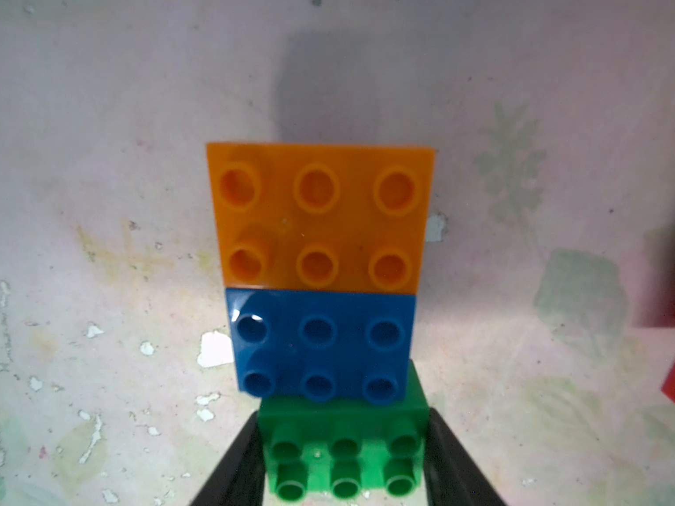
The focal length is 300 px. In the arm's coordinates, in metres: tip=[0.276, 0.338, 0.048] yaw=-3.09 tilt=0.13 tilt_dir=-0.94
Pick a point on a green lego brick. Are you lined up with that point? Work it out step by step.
Green lego brick: at (343, 448)
Spot straight below the gripper: (338, 421)
Gap right in the image ≈ 0.002 m
Gap up in the image ≈ 0.005 m, after correcting for the viewing angle (in raw pixels, the point is below the landing spot)
Image right, in the arm's axes = (cos(yaw), sin(yaw)) = (cos(-3.09), sin(-3.09)) = (-0.999, -0.052)
Image up, in the arm's axes = (-sin(yaw), cos(yaw)) = (0.052, -0.999)
Move = gap right * image right + gap up * image up = 0.002 * (-0.999, -0.052) + 0.005 * (0.052, -0.999) = (-0.002, -0.005) m
New position = tip + move = (0.276, 0.338) + (-0.002, -0.005) = (0.274, 0.333) m
Distance to move = sqrt((-0.002)^2 + (-0.005)^2) = 0.005 m
Lined up (within 0.02 m)? 0.005 < 0.02, so yes
